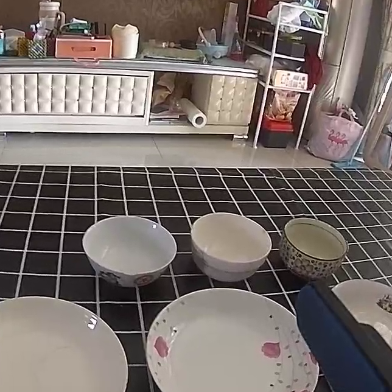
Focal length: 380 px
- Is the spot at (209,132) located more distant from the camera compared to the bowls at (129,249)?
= Yes
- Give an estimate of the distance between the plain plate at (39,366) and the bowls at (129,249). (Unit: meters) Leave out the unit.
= 0.208
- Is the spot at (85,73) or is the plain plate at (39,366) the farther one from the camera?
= spot at (85,73)
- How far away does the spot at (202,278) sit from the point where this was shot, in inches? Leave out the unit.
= 20.0
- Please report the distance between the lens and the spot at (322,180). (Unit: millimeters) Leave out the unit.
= 848
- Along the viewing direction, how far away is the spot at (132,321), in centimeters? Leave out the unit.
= 42.1
